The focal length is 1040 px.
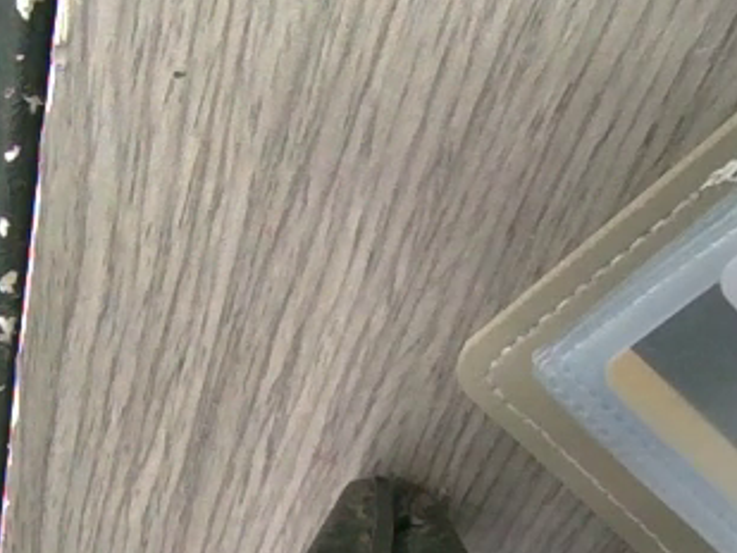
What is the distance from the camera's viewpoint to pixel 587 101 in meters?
0.109

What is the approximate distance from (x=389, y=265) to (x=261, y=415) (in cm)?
3.5

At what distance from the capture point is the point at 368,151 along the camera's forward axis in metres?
0.121

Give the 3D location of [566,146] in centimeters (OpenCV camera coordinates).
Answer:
(2.1, -1.4, 11.2)

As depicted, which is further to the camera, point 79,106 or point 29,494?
point 29,494

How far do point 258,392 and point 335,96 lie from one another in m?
0.047

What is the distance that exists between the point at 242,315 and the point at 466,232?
0.035 metres

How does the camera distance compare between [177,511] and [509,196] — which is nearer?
[509,196]

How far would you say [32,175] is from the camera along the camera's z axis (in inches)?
5.53

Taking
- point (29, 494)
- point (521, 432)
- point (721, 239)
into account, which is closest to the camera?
point (721, 239)

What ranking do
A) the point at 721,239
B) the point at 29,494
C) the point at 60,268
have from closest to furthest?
the point at 721,239, the point at 60,268, the point at 29,494

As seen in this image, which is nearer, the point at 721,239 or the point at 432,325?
the point at 721,239

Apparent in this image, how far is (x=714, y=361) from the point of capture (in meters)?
0.112

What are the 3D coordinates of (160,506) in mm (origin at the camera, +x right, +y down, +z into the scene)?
(-34, 38, 166)

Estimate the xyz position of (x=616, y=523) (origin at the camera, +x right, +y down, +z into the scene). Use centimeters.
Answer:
(3.2, 3.2, 12.9)

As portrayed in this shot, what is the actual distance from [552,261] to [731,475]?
0.033 m

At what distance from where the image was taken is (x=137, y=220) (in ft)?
0.453

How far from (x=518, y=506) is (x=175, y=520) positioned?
5.9 centimetres

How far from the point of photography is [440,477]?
142 millimetres

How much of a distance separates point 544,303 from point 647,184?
1.8 cm

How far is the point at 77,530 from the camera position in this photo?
17.7 cm

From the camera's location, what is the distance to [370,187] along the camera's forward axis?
123 mm

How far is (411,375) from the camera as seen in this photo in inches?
5.32
